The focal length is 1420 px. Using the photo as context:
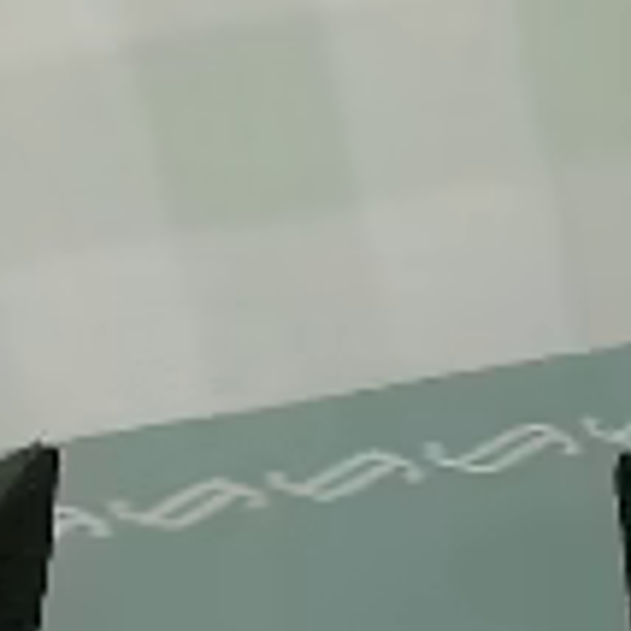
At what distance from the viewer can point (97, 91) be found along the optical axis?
28.6 centimetres

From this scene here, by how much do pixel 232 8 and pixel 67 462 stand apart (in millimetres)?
103

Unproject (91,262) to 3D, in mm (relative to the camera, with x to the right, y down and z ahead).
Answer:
(-46, -11, 296)

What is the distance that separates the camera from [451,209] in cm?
29.5

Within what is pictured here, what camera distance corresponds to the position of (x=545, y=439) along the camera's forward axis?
0.31 metres

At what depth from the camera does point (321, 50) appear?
28.5 cm

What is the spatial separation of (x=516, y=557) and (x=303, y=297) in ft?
0.25

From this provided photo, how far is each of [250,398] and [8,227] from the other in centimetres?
6.2

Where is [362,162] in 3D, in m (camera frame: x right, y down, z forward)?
(0.010, -0.032, 0.292)

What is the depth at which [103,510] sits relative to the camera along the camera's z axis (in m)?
0.31

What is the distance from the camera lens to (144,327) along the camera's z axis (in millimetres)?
300

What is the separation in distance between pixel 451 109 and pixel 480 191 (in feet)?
0.06

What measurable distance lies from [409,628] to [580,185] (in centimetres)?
10.7

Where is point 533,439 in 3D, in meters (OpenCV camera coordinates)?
(0.048, 0.027, 0.310)

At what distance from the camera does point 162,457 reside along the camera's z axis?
1.013 ft

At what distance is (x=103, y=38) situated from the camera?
283mm

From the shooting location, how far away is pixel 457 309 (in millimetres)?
301

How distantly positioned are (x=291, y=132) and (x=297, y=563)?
0.316 feet
